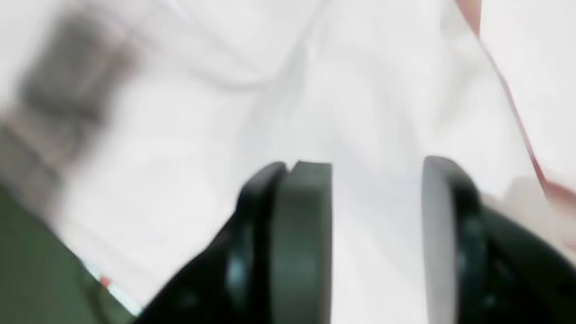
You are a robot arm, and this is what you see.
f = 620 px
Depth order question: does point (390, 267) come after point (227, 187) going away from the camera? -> No
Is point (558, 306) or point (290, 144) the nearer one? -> Point (558, 306)
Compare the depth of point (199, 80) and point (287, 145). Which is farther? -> Point (199, 80)
